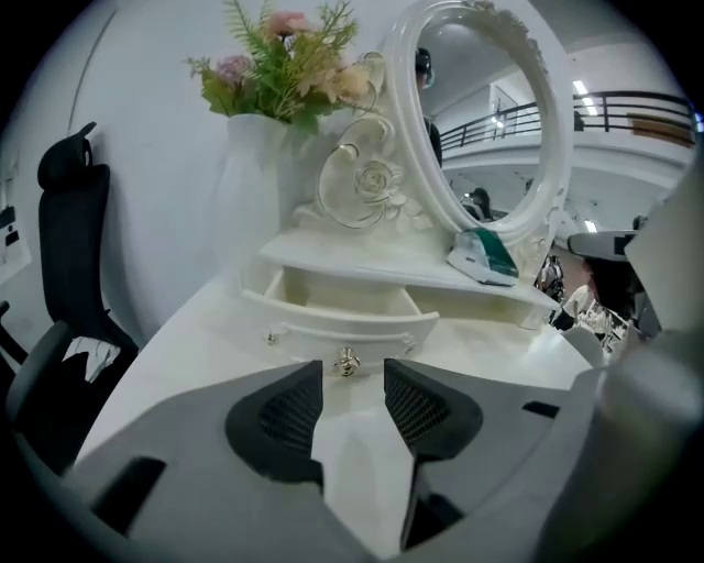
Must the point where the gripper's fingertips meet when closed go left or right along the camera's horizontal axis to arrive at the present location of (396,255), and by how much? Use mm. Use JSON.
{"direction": "right", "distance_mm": 60}

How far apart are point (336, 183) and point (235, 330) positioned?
0.250 m

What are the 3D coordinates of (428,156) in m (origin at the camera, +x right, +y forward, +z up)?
(0.125, 0.221, 0.203)

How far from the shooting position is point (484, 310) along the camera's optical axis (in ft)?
1.128

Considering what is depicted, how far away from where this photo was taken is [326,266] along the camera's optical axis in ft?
0.545

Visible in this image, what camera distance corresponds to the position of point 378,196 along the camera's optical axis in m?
0.243

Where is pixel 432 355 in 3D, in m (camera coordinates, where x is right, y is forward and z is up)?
(0.110, 0.203, -0.104)

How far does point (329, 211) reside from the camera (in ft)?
0.855

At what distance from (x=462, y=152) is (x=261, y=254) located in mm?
4512

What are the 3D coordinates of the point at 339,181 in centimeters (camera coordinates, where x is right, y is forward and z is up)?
(-2.0, 23.7, 15.4)

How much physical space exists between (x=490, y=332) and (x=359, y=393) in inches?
12.23

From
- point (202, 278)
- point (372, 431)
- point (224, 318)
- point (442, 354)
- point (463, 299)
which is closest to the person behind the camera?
point (372, 431)

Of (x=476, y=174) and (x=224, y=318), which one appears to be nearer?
(x=224, y=318)

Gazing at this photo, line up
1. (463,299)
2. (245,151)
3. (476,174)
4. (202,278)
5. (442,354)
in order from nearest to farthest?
(245,151)
(442,354)
(202,278)
(463,299)
(476,174)

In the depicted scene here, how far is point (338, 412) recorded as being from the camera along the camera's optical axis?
0.402 feet

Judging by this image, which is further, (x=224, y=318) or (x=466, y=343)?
(x=466, y=343)

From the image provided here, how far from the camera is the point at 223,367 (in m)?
0.128

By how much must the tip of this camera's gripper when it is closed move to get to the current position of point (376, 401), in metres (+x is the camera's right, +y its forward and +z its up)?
(0.015, 0.027, -0.063)

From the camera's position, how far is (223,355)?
0.453ft

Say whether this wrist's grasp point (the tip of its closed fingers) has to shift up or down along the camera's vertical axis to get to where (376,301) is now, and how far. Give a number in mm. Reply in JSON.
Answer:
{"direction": "up", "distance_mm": 28}

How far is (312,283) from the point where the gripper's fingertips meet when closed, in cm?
10.2

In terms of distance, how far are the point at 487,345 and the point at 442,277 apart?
0.177 meters

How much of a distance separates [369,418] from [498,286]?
29.4 cm

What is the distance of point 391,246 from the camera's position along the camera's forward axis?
0.939ft

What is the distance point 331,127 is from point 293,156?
0.281 feet

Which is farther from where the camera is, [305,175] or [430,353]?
[305,175]

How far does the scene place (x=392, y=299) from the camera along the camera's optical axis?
0.642 feet
